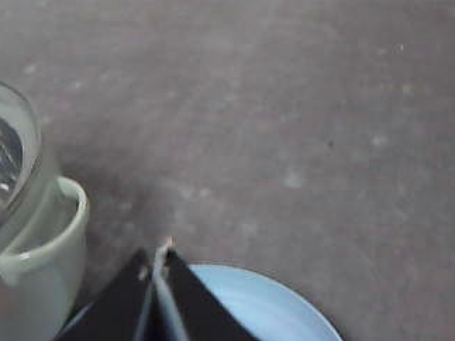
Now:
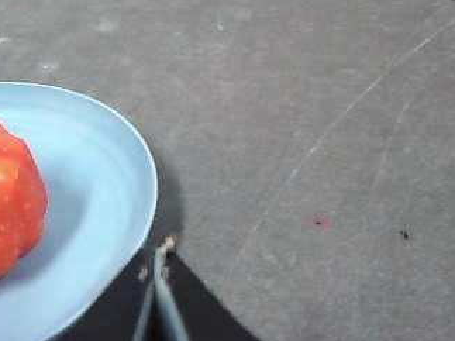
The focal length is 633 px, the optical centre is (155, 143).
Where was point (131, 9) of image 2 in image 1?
[315, 160]
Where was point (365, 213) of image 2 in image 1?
out of view
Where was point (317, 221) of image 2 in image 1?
out of view
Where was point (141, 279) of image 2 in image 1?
on the gripper
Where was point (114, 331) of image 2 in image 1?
on the gripper
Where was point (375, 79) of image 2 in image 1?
out of view
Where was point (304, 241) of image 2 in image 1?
out of view
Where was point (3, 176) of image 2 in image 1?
out of view
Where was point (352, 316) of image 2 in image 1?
out of view
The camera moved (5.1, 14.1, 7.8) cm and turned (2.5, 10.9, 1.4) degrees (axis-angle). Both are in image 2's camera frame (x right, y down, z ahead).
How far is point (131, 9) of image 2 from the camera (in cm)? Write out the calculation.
Same point in image 1: (315, 160)
Lens distortion: small
With the camera's turn undone = (315, 160) rotated by (-2.5, -10.9, -1.4) degrees = (192, 185)
Shift in y = 185 − 9 = 176 px
Pixels from centre = 185 − 143 = 42 px
Depth = (focal length × move down − pixels from centre × move ahead) / shift = (633 × 14.1 − 42 × 7.8) / 176 = (8925.3 − 327.6) / 176 = 8597.7 / 176 = 48.9 cm
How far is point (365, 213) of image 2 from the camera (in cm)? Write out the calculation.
Same point in image 1: out of view, so can't triangulate
Depth by eye ≈ 29.7 cm
